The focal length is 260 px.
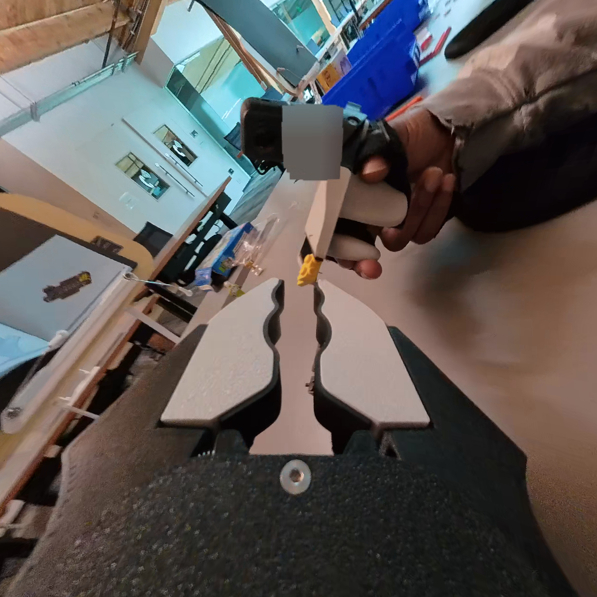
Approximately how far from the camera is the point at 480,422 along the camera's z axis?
6.3cm

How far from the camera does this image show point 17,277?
321 millimetres

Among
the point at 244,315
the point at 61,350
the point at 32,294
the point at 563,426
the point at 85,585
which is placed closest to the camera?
the point at 85,585

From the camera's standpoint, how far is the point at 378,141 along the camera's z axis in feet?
0.489

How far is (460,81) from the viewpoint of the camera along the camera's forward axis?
18.5cm

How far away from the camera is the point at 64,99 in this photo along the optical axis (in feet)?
12.826

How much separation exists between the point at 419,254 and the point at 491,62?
0.143m

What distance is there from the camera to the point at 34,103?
3465mm

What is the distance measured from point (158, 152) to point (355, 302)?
6.218 metres

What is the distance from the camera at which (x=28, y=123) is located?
3642 millimetres

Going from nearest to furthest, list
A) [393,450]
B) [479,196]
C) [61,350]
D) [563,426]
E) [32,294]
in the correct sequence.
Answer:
1. [393,450]
2. [563,426]
3. [479,196]
4. [61,350]
5. [32,294]

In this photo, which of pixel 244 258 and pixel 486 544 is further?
pixel 244 258

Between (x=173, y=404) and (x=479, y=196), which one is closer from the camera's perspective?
(x=173, y=404)

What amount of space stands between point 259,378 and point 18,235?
472mm

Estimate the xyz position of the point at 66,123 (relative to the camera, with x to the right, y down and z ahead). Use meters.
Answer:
(-3.551, -2.677, 3.965)

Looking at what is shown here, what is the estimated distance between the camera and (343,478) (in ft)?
0.160

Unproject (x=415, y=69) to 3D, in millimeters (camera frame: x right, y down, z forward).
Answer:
(234, -460, 517)

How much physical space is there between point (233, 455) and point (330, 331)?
0.050 meters

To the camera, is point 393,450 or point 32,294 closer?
point 393,450

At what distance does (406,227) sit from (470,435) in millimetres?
168

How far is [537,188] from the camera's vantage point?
188 millimetres

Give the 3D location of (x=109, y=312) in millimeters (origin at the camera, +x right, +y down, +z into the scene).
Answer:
(-252, 18, 344)

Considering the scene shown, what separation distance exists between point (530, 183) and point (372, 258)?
136 mm
